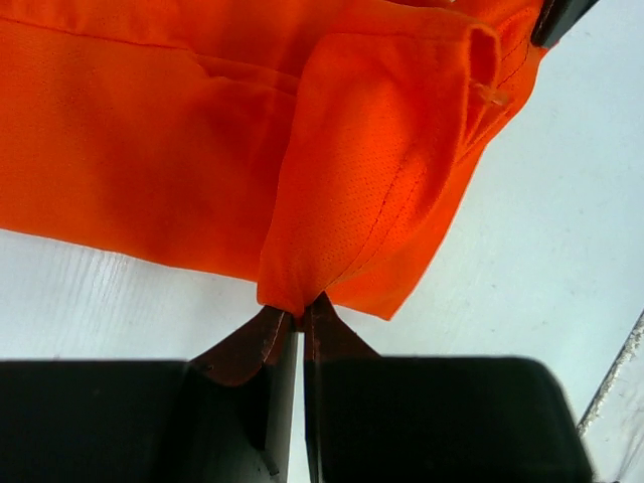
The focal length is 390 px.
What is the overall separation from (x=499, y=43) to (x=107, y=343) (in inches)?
9.31

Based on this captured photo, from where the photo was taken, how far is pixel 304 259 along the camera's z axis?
115 millimetres

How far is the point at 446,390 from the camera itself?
33 millimetres

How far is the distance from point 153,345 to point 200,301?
1.49 inches

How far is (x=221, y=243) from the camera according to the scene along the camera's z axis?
20.8 centimetres

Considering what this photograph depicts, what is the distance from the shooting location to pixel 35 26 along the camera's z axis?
16.3 cm

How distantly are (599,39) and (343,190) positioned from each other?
0.906ft

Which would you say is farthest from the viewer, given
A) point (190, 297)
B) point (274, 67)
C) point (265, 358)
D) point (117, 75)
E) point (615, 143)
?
point (615, 143)

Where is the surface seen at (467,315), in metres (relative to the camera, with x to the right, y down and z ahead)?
(0.116, 0.053, 0.305)

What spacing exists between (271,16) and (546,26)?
12.3cm

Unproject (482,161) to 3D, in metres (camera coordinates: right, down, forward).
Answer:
(0.113, -0.059, 0.269)

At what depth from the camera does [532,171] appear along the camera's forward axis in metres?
0.286

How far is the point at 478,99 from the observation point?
135 mm

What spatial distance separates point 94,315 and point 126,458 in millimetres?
214

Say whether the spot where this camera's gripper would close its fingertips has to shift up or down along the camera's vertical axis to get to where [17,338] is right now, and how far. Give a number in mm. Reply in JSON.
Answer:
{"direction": "down", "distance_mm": 31}

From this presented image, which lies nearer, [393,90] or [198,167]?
[393,90]

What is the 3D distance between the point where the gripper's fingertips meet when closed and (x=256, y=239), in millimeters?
69

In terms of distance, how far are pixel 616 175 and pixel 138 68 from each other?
13.87 inches

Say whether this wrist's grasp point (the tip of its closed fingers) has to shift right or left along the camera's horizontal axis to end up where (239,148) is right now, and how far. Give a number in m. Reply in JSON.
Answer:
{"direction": "left", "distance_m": 0.034}

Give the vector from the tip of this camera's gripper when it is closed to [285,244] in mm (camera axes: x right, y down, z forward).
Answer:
(-4, -18, -32)

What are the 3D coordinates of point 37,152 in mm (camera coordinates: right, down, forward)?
(-124, -42, 172)

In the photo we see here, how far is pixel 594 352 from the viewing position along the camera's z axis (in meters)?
0.372

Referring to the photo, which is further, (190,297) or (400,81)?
(190,297)

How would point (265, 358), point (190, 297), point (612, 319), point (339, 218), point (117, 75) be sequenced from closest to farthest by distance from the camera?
point (265, 358), point (339, 218), point (117, 75), point (190, 297), point (612, 319)

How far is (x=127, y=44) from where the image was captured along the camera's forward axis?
0.571 ft

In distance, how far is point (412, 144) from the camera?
120mm

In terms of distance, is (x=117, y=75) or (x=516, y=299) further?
(x=516, y=299)
